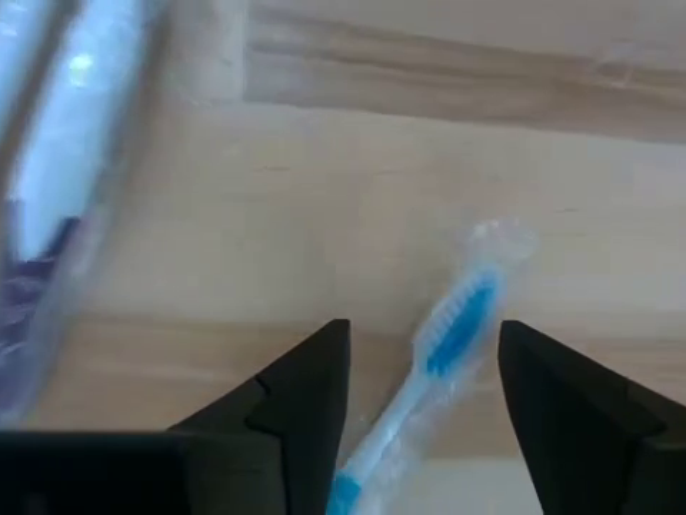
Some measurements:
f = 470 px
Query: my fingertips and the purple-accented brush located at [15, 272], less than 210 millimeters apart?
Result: yep
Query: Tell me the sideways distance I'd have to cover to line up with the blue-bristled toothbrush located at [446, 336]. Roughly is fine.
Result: right 6 millimeters
